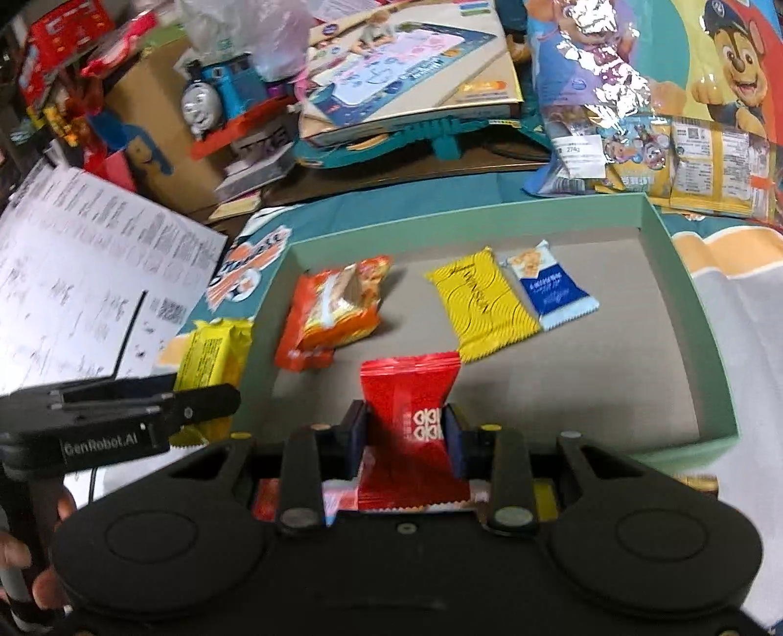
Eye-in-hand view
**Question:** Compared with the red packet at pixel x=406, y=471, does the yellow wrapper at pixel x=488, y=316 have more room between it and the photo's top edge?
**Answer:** No

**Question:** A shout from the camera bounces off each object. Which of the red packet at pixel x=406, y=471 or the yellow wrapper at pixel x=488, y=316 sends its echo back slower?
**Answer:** The yellow wrapper

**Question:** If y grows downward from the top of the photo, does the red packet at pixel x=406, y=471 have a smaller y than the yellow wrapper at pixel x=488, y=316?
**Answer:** No

